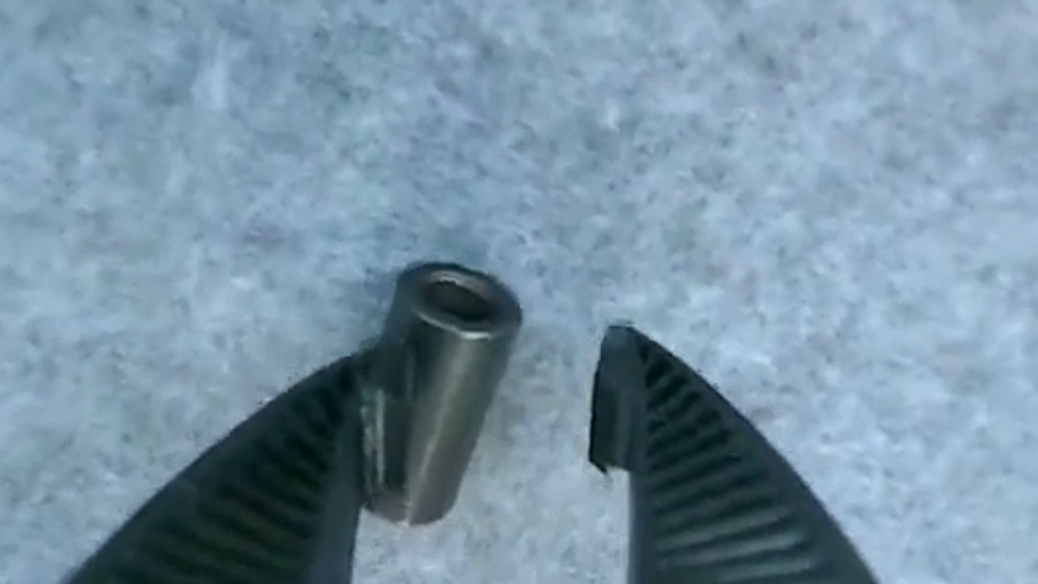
[request] Need the sleeve's length. I need it in cm.
[reply] Lengthwise, the sleeve comes in at around 3.4 centimetres.
[request] Where along the depth axis is the sleeve, counting from the camera in cm?
[reply] Along the camera's viewing axis, the sleeve is 11.5 centimetres out.
